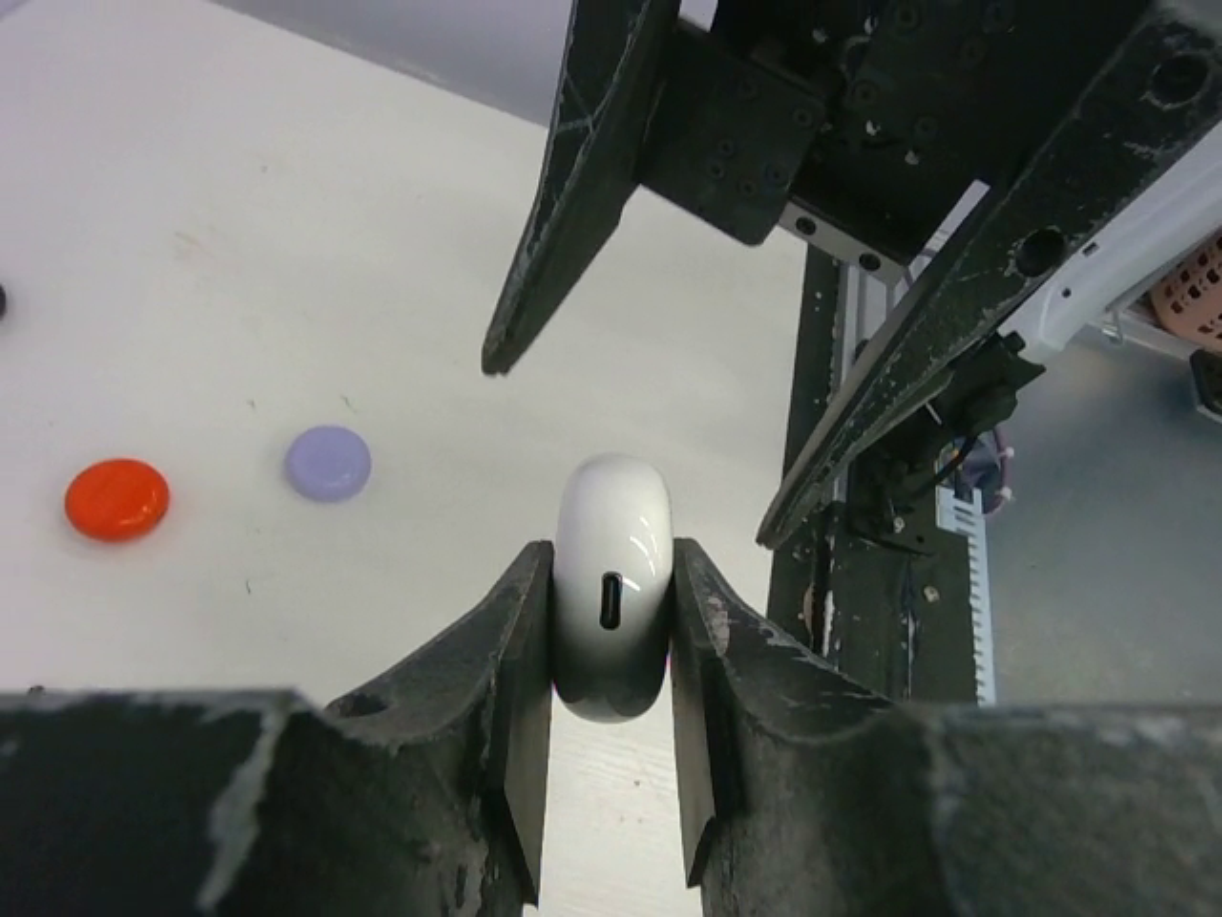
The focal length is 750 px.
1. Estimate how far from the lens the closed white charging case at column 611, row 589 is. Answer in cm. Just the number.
11.6
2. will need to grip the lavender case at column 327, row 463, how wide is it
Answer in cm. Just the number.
5.0
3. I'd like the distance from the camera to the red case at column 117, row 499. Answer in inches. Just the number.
16.0
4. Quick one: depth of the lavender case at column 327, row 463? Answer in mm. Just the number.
452
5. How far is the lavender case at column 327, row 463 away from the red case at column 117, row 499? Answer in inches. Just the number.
4.4
